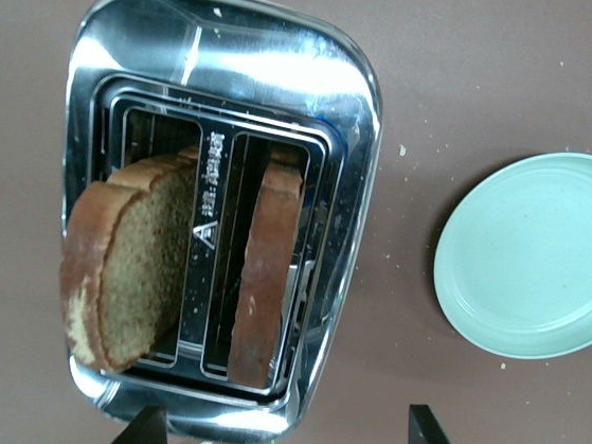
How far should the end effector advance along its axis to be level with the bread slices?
3.3 cm.
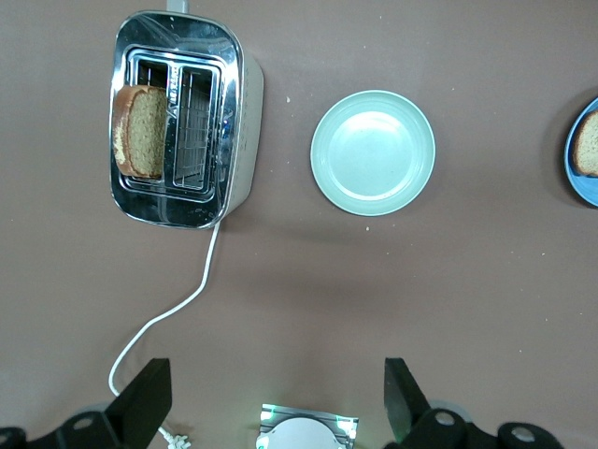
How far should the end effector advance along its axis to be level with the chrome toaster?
28.5 cm.
